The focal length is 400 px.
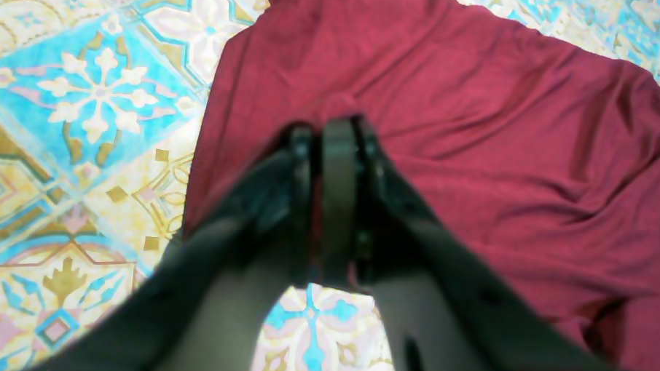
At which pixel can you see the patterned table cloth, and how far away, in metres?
(5,86), 0.216 metres

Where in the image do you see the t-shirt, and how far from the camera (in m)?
[478,123], 0.364 m

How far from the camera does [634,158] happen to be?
0.440 m

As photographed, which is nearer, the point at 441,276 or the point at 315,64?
the point at 441,276

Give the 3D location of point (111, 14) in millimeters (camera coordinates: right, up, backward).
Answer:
(-146, 114, -259)

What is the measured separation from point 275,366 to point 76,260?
114mm

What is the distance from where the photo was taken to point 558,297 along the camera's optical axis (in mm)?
315

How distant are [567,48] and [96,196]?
52.7 cm

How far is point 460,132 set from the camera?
350 mm

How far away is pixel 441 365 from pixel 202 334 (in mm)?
40

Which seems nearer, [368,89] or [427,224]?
[427,224]

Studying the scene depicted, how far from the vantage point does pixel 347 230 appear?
0.330 ft

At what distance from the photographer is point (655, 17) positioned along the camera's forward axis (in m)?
0.684

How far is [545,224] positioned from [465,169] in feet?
0.294

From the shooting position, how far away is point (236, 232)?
0.078m

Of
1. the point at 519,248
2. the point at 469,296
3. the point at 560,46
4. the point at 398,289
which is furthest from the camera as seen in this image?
the point at 560,46

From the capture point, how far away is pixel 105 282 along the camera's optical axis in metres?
0.198

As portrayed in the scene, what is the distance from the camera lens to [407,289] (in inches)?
3.19

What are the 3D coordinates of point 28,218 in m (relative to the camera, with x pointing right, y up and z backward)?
(-0.149, -0.016, -0.196)
